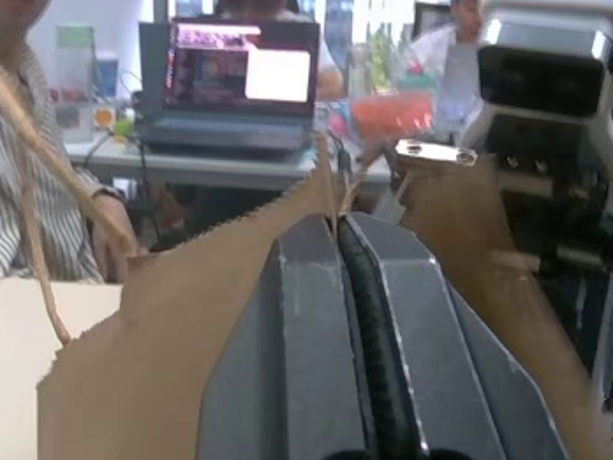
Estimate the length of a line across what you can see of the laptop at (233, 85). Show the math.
Physical span ~ 29.5 cm
Edges: (164, 83), (314, 89)
Span in pixels = sqrt((314 - 164)**2 + (89 - 83)**2) = 150 px
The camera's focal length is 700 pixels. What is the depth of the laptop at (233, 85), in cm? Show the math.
Depth = focal length * physical span / span in pixels = 700 * 29.5 / 150 = 137.7 cm
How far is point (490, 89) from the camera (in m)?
0.231
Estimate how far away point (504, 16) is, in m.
0.229
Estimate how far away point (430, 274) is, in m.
0.077
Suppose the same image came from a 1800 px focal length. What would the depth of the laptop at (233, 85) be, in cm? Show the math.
Depth = focal length * physical span / span in pixels = 1800 * 29.5 / 150 = 354.0 cm
